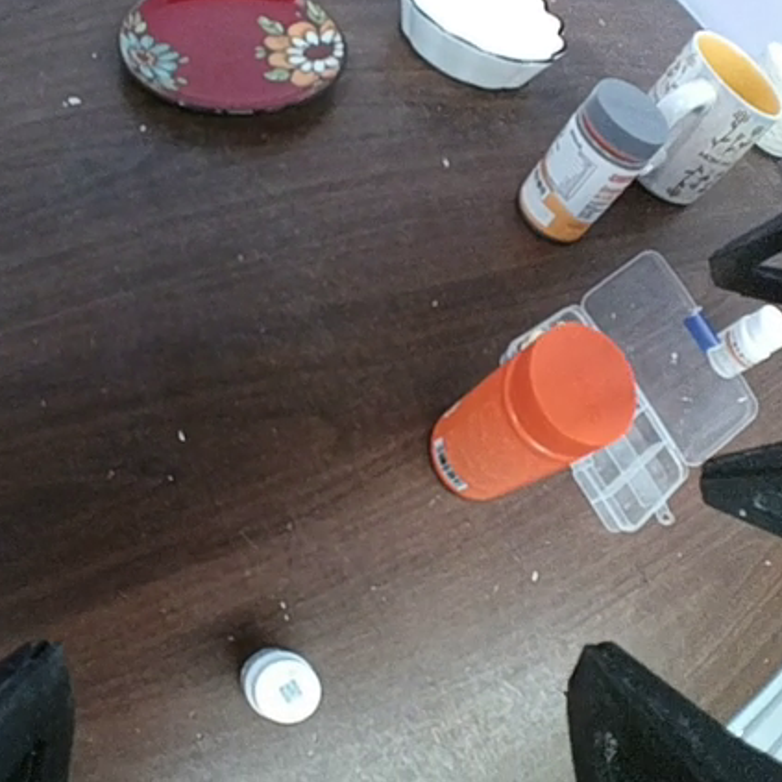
Sharing only one half of the picture, right or left, which half would mostly leave out the bottle at (762, 331)? Answer: Left
Turn the image a quarter turn anticlockwise: which of the grey cap at (622, 113) or the bottle at (762, 331) is then nearer the left-hand edge? Answer: The grey cap
Sweeping left in the camera image, does the gripper travel away from or toward the grey cap at (622, 113)? Answer: Away from
If you cut the picture in two and binned the half with the bottle at (762, 331), which half, left or right, did you bin? Answer: Right
